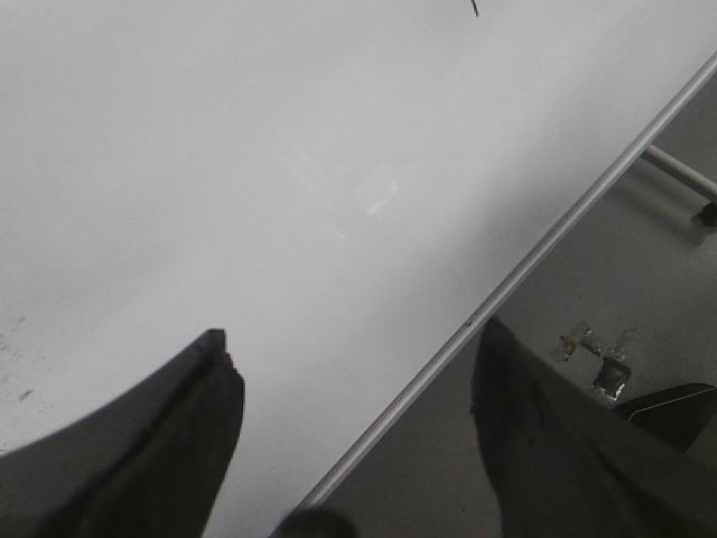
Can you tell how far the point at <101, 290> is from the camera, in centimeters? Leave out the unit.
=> 28.3
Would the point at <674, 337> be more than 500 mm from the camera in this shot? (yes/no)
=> Yes.
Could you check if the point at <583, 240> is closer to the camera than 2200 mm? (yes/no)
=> Yes.
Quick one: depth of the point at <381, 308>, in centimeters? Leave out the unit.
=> 39.1
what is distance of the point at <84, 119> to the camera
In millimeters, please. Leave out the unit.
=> 254
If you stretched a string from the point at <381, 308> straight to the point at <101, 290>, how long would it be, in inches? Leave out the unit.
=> 7.3
